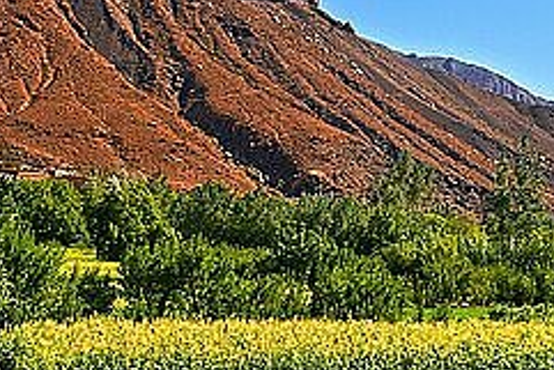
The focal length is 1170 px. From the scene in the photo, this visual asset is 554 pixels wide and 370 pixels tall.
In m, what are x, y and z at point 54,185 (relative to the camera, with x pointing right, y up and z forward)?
(-10.92, 0.05, 58.71)

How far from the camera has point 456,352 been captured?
22.6 metres

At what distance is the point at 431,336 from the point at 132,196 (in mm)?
29567

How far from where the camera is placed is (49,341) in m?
21.0

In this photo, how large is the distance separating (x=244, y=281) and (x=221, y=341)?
963cm

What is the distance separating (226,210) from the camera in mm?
54916

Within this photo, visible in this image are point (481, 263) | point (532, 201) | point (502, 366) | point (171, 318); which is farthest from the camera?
point (532, 201)

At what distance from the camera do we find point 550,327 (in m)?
26.0

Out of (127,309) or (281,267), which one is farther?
(281,267)

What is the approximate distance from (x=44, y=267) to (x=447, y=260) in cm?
1932

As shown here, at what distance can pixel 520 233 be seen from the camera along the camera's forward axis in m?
58.3

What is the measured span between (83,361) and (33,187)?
3703cm

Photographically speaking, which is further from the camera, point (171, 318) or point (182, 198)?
point (182, 198)

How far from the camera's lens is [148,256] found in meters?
31.1

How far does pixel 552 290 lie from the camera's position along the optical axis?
44.1 m

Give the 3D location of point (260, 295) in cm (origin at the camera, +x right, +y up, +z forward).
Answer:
(-39, -282, 3042)

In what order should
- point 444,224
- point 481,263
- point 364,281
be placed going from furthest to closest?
point 444,224, point 481,263, point 364,281

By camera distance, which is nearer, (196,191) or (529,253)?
(529,253)

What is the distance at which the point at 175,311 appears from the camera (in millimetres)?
28546

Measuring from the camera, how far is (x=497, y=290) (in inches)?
1709

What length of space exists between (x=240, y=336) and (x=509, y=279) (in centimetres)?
2356

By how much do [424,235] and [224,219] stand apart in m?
9.09

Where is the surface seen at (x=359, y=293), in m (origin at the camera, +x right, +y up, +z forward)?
(2.36, -3.05, 33.28)
